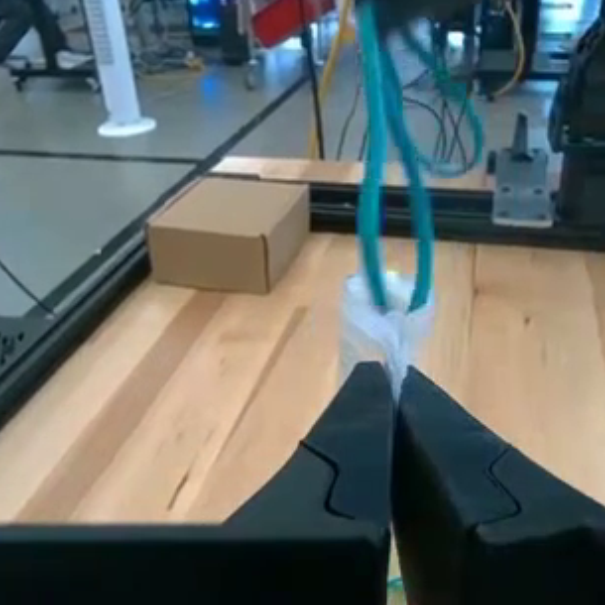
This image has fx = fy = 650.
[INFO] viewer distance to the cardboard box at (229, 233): 19.5 inches
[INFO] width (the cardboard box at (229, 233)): 5.1 inches
